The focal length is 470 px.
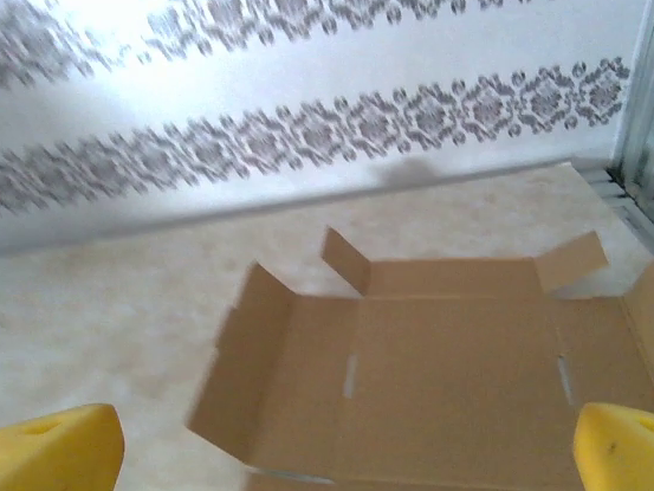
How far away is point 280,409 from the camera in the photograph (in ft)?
1.06

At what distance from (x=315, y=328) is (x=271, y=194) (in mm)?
210

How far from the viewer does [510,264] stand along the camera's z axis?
0.39m

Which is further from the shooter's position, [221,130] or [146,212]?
[146,212]

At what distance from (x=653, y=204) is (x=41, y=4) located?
1.998 ft

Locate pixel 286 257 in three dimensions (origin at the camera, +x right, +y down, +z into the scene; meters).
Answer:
(-0.039, 0.012, 0.455)

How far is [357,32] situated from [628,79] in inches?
10.98

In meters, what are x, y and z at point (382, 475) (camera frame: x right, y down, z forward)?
(0.033, 0.138, 0.275)

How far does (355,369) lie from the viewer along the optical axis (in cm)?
33.8

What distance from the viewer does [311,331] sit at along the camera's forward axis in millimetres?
374

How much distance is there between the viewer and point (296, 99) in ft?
1.55

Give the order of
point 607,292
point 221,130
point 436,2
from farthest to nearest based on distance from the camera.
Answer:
1. point 221,130
2. point 436,2
3. point 607,292

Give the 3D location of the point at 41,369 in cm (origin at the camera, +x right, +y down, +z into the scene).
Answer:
(-23.8, 10.4, 39.4)

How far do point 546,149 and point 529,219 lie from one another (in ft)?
0.38

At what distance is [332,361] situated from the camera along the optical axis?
1.141 feet

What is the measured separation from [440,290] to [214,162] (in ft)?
0.93

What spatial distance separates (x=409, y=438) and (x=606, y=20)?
16.37 inches

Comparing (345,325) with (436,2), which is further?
(436,2)

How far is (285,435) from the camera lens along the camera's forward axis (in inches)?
12.09

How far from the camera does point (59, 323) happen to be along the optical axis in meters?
0.44

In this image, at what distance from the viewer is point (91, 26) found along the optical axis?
1.422 ft

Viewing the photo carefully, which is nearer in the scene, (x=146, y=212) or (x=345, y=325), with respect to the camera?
(x=345, y=325)

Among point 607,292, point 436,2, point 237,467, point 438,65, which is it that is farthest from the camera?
point 438,65
